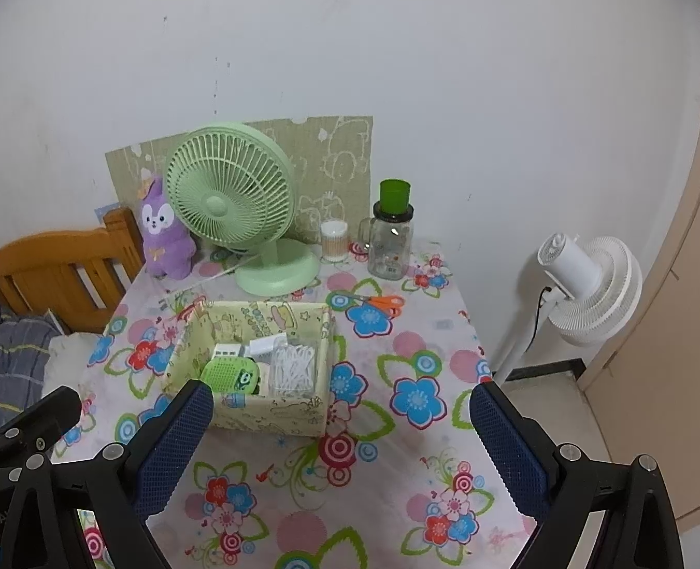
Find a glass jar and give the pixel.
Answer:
[389, 244]

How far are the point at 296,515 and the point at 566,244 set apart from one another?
27.50 inches

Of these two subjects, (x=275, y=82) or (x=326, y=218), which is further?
(x=326, y=218)

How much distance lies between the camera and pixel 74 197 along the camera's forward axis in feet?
1.86

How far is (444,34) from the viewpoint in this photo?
439 millimetres

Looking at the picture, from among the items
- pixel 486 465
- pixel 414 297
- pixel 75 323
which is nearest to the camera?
pixel 486 465

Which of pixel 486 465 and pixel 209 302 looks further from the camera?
pixel 209 302

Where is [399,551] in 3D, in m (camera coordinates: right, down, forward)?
(0.058, 0.296, 0.261)

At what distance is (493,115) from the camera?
0.55m

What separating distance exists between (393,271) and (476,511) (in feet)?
1.42

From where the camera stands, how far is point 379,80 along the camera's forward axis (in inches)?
19.82

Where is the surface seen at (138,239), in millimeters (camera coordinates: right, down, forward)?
(-518, -114, 653)

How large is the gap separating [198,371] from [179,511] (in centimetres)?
20.0

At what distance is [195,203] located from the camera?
41.7 centimetres

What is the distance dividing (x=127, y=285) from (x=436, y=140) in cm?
88.7

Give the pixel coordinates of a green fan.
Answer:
(233, 203)

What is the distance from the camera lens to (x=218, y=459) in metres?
0.34

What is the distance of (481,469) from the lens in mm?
332

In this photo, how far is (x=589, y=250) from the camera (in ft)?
2.02
